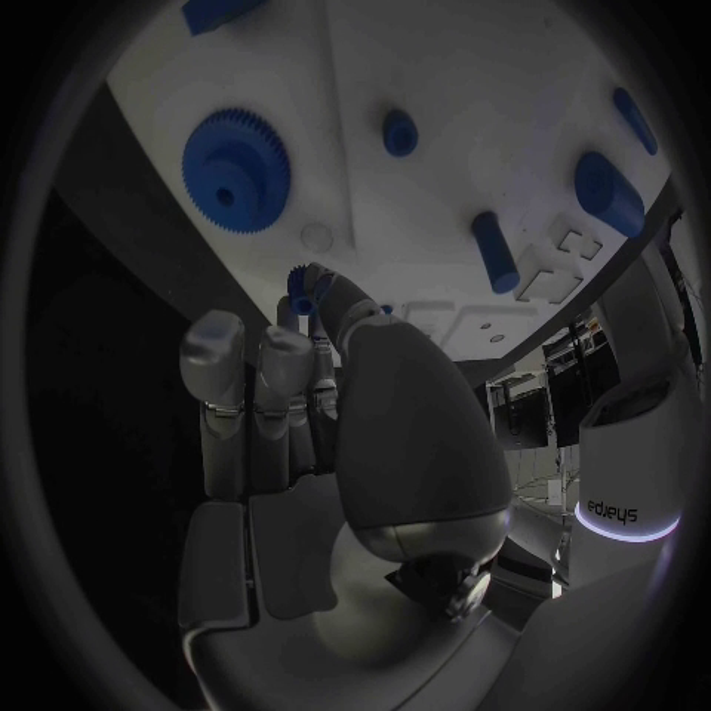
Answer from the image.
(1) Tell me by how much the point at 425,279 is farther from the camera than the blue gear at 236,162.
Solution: 0.098 metres
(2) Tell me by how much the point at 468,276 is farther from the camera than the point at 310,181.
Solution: 0.060 metres
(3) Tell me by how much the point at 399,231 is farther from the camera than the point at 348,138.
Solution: 0.044 metres
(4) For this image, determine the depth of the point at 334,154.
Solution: 0.083 metres
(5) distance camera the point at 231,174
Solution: 0.068 metres
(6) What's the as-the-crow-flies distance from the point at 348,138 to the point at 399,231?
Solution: 0.056 metres
